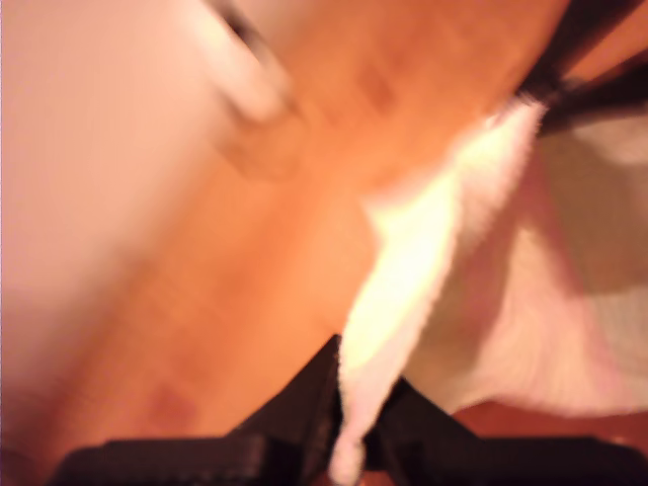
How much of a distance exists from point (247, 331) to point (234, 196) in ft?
0.57

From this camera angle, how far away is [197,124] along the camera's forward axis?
2.043ft

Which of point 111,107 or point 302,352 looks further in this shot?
point 111,107

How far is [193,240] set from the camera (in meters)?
0.55

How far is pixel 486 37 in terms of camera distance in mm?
468

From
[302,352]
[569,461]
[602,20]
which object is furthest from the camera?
[302,352]

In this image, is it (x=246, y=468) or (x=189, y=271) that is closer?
(x=246, y=468)

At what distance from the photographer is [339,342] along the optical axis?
124 millimetres

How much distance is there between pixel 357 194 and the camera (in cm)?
46.3

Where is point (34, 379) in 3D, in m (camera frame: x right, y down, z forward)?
(-0.377, 0.160, 0.578)

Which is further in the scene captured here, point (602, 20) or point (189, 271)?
point (189, 271)

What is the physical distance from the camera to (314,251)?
460mm

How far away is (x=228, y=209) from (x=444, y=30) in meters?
0.31

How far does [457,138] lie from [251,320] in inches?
10.57

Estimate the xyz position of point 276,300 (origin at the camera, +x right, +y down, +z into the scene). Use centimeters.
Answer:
(-5.8, 4.8, 45.7)

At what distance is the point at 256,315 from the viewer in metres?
0.46

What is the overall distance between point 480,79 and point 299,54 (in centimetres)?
25.7

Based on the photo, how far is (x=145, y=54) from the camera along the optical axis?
1.799 ft

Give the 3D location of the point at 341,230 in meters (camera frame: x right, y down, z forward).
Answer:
(0.006, -0.022, 0.455)

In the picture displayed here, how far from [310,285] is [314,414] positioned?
0.36m

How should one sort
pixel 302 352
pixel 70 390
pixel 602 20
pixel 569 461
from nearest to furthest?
pixel 569 461, pixel 602 20, pixel 302 352, pixel 70 390

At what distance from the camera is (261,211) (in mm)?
516

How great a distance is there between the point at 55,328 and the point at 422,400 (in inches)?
24.83
